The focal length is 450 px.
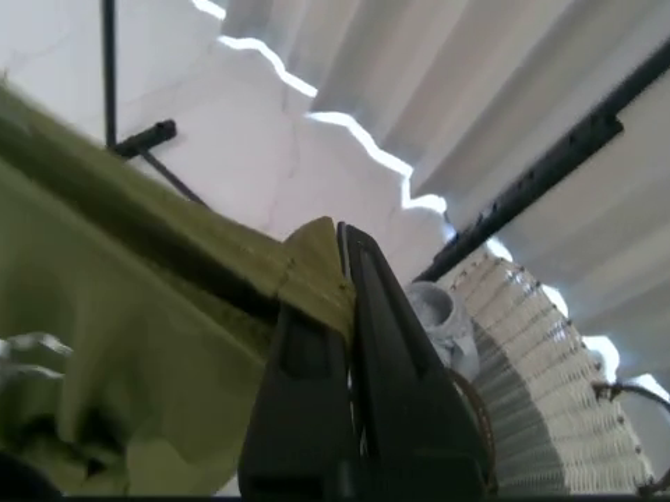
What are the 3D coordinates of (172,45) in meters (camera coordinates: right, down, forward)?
(-0.527, -0.665, 1.410)

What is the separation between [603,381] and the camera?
27.44 inches

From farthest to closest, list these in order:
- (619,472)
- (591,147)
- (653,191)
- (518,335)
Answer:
(653,191)
(518,335)
(619,472)
(591,147)

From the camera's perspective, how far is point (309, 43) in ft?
4.721

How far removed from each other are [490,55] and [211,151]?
770 mm

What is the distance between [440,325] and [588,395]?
347 mm

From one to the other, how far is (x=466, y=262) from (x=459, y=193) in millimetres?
720

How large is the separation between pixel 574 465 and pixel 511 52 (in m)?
0.904

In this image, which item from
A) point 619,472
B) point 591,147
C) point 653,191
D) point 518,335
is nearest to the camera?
point 591,147

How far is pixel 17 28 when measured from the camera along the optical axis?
1.193 m

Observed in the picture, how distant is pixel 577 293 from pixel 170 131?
4.122 ft

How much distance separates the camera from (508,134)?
122.0 cm

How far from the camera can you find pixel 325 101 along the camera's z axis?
146.6 cm

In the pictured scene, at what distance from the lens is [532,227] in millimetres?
1360

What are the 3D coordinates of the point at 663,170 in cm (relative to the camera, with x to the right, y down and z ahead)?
(74.4, -18.3, 108.4)

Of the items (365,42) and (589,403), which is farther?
(365,42)

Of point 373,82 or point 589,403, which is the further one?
point 373,82

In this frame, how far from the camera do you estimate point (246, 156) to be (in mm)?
1285

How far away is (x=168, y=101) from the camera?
4.197 ft

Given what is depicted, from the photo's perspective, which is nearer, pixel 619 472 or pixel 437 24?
pixel 619 472

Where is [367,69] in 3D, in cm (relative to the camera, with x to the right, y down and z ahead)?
(9.5, -55.2, 138.1)

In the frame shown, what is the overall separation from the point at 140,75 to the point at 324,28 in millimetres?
574

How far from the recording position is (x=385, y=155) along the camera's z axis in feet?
4.917
